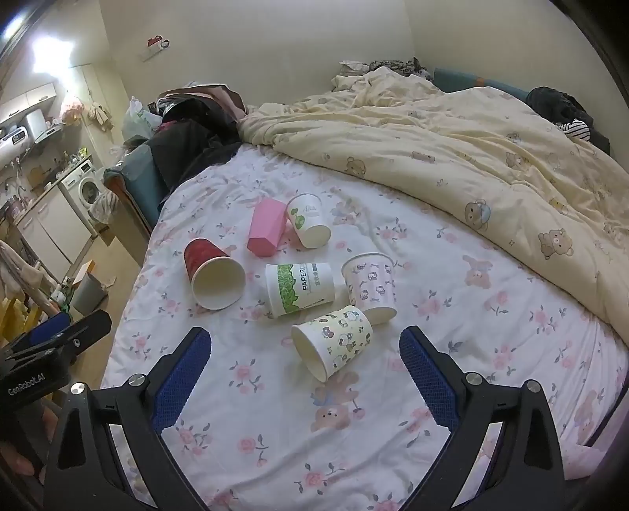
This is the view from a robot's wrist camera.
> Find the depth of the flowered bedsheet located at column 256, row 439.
~21.3 centimeters
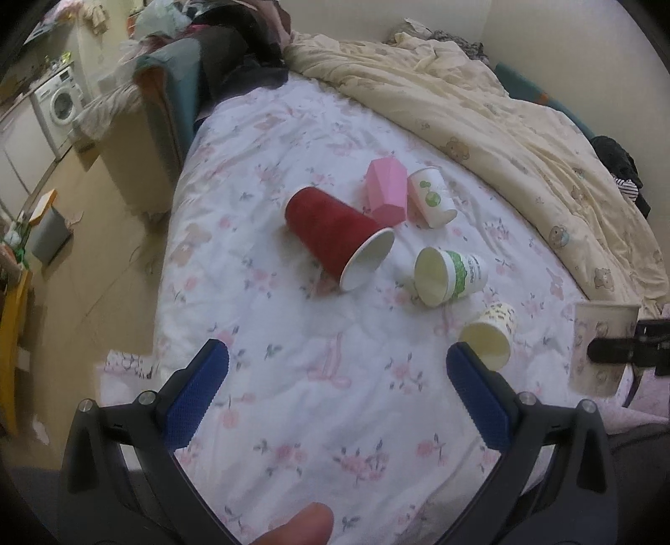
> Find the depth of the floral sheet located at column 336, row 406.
~23.5 centimeters
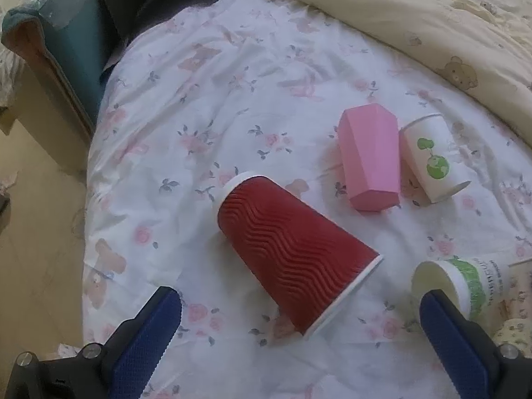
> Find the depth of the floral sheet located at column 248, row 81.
~35.0 centimeters
